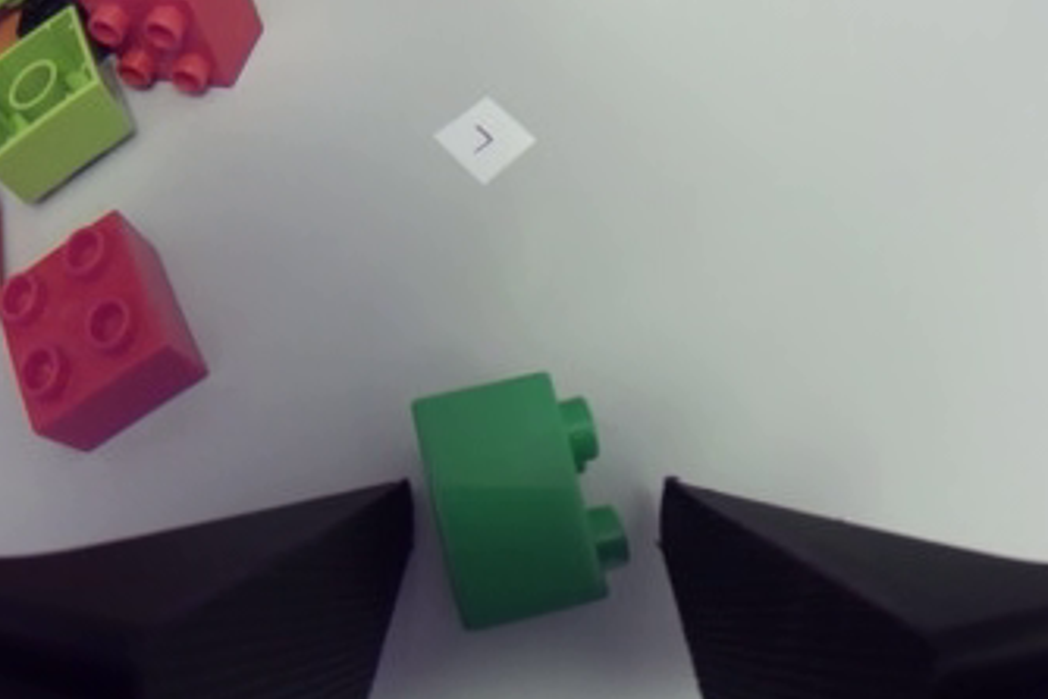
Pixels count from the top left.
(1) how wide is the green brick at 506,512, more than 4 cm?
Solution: no
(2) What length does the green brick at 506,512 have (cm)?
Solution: 3.1 cm
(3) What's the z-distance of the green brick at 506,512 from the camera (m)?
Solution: 0.089 m
